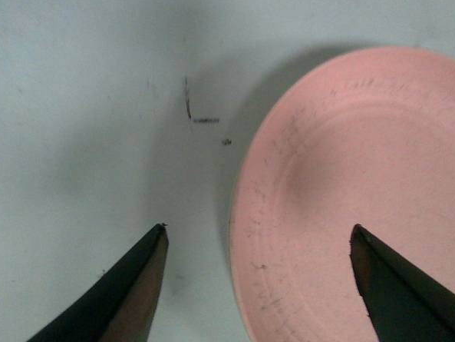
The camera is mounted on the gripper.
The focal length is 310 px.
Q: Is the pink plate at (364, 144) at a distance of less than 200 mm from the tips of the gripper fingers?
A: Yes.
